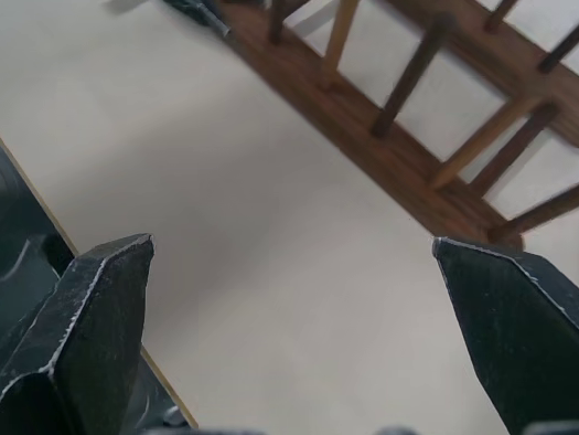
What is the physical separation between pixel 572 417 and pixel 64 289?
0.261 ft

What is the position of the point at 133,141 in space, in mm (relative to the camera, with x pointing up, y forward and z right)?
(41, 231, -85)

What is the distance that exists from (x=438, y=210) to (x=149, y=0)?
21.9cm

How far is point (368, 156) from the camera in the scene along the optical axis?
0.238 metres

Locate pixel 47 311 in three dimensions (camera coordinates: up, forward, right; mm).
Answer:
(-14, 64, -37)

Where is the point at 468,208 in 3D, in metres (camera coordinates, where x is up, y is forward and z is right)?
(0.005, 0.232, 0.093)

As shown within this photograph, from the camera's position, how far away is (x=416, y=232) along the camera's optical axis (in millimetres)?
237

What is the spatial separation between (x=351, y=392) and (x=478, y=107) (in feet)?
0.611

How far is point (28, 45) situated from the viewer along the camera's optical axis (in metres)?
0.243

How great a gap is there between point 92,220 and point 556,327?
7.91 inches

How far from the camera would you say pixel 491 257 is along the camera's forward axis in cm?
8.6

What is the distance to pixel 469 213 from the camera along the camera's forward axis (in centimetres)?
23.1

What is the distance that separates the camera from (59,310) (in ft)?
0.210

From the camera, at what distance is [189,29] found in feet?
0.870

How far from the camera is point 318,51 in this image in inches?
10.61

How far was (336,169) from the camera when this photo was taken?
0.799 ft

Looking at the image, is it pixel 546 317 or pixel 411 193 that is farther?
pixel 411 193

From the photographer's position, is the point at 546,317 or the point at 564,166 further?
the point at 564,166

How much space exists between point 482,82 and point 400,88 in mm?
90

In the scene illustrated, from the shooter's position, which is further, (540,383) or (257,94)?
(257,94)
